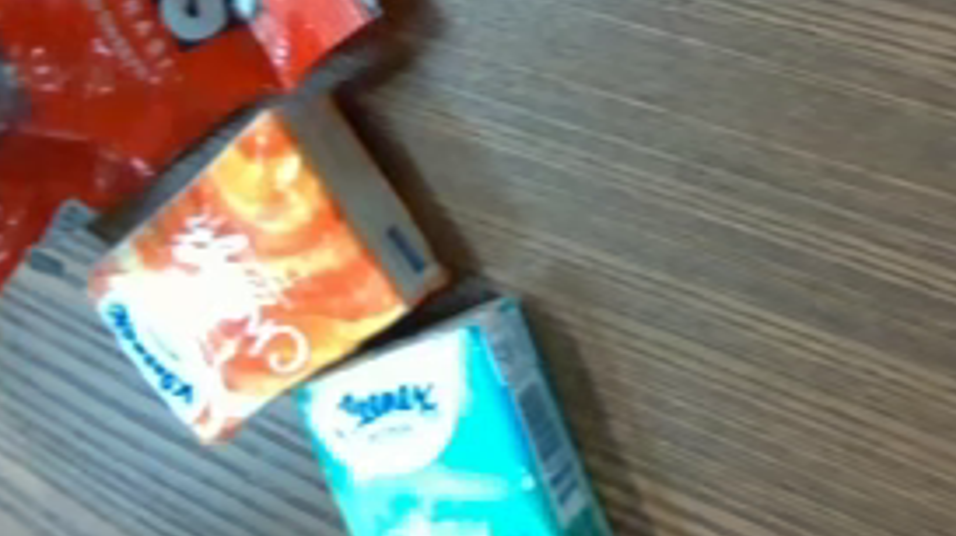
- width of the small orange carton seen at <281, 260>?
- 0.050 meters
